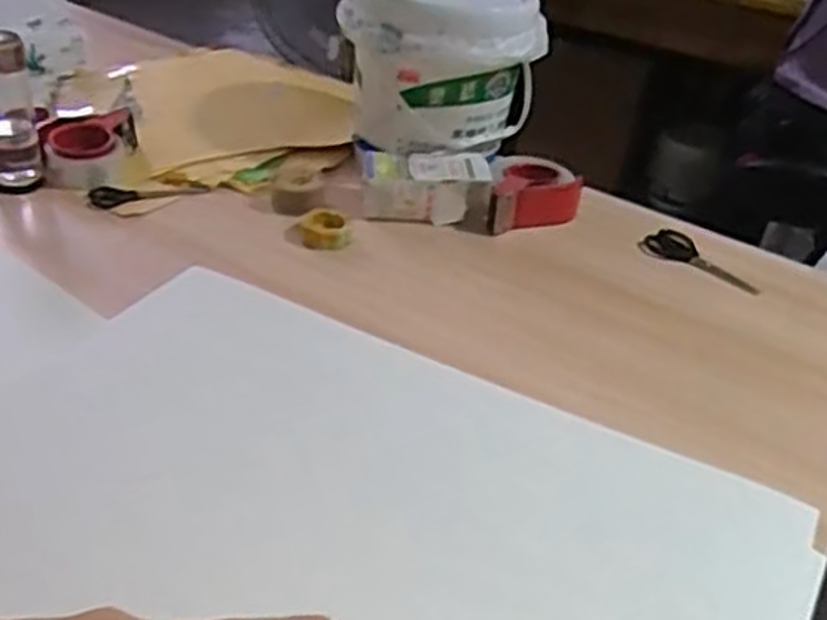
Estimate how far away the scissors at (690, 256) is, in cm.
119.4
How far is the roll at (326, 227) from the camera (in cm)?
115.1
